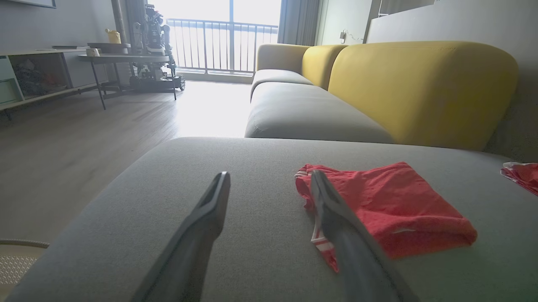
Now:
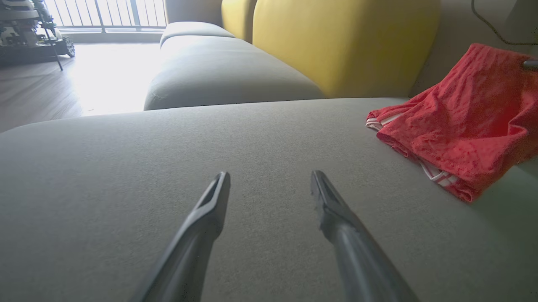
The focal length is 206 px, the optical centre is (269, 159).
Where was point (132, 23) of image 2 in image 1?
[228, 68]
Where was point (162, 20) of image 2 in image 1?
[251, 66]
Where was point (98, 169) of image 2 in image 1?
[243, 168]
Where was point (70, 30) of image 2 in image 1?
[183, 70]
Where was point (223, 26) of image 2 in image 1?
[303, 74]
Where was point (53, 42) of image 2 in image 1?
[171, 78]
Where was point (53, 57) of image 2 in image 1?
[171, 89]
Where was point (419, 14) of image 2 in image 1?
[493, 78]
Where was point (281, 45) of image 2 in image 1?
[356, 95]
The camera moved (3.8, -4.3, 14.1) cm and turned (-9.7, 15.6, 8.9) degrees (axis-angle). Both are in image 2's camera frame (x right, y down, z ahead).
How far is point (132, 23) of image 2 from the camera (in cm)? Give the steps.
Same point in image 1: (228, 68)
Lens distortion: too large to triangulate
Estimated depth ~ 298.1 cm
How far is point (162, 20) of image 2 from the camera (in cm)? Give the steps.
Same point in image 1: (251, 66)
Lens distortion: too large to triangulate
Estimated depth ~ 304.7 cm
